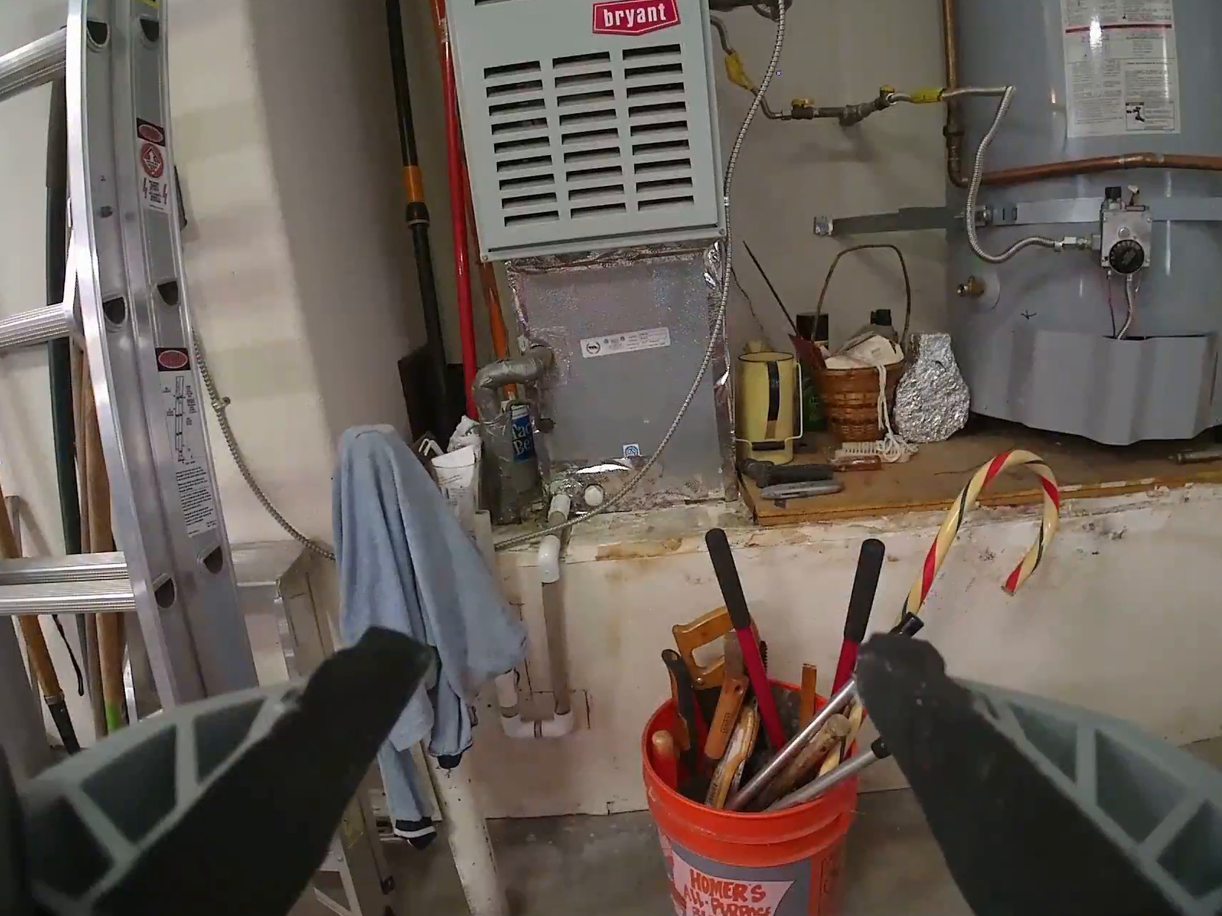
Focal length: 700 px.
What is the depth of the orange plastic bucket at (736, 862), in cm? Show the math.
Physical span ≈ 27.1 cm
Edges: (647, 803), (844, 841)
Apparent span = √((844 - 647)² + (841 - 803)²) = 201 px
Distance = focal length · physical span / apparent span = 700 · 27.1 / 201 = 94.4 cm
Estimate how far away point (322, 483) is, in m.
1.093
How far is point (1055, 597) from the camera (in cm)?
116.4
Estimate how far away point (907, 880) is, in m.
1.119
